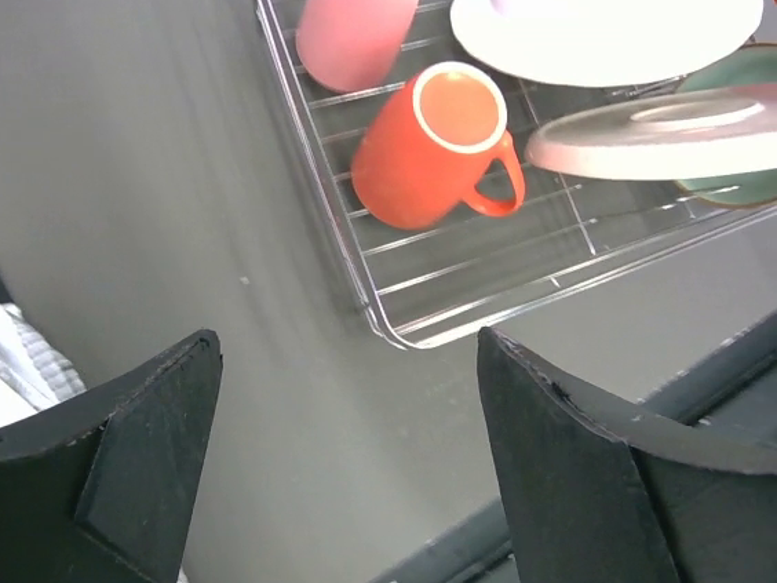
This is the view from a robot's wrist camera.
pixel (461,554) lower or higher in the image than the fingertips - lower
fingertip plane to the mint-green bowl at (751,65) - 28 cm
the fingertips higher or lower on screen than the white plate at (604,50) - lower
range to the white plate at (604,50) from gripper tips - 30 cm
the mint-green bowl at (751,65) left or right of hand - right
